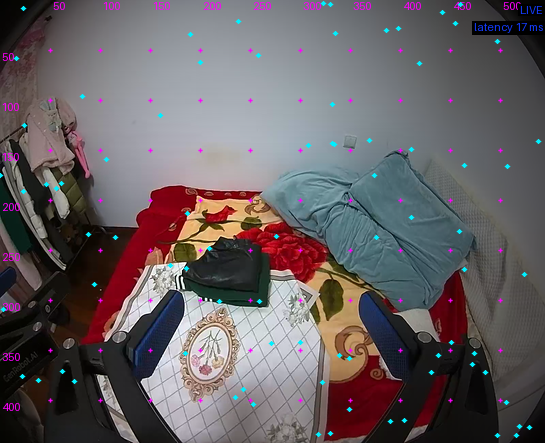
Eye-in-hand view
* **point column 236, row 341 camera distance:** 66 centimeters
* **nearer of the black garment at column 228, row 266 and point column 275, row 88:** the black garment at column 228, row 266
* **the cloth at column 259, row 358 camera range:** 62 centimeters
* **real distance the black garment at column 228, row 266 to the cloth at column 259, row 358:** 36 centimeters
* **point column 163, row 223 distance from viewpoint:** 112 centimeters
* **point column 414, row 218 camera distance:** 81 centimeters
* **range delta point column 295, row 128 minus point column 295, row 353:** 53 centimeters
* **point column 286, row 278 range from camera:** 88 centimeters
